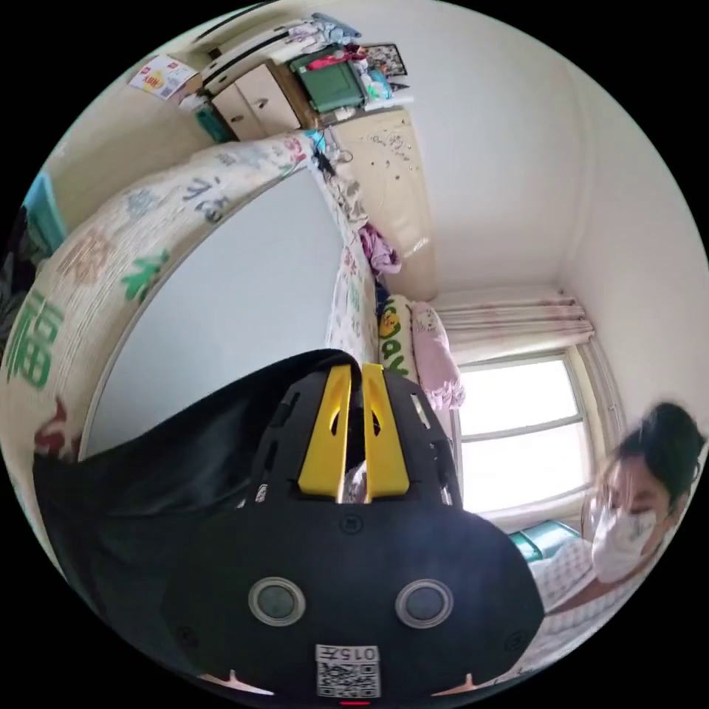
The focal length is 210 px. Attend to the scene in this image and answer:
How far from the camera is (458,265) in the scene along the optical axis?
6.977 feet

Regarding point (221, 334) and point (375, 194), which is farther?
point (375, 194)

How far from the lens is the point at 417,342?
5.104 feet

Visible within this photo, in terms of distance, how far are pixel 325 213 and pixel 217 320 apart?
872mm

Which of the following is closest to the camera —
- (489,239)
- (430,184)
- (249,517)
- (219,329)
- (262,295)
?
(249,517)

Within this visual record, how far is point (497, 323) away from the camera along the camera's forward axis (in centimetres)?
194.9

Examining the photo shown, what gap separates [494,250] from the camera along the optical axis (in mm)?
1843

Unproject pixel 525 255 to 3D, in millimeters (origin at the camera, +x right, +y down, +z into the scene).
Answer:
(2012, -1252, 1768)

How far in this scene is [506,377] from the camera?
204.4cm

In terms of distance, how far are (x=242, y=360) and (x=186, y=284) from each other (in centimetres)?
17.7

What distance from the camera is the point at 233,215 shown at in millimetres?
344

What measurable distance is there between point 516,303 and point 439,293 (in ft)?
3.268

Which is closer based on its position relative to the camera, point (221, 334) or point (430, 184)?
point (221, 334)

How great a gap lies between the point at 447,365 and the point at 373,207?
1.479 metres

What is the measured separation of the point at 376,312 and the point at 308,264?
116.1cm

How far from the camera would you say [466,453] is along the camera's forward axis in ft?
6.049

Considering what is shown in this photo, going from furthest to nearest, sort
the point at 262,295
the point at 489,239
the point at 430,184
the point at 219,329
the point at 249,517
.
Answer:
the point at 489,239 → the point at 430,184 → the point at 262,295 → the point at 219,329 → the point at 249,517

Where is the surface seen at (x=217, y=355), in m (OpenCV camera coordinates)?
(-0.242, -0.010, 0.315)

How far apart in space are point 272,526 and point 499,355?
96.88 inches

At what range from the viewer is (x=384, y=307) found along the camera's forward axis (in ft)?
5.941

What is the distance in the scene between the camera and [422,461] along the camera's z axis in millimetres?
68

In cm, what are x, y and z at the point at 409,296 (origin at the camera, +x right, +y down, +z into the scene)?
(66.3, -80.4, 244.2)

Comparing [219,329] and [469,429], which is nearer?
[219,329]
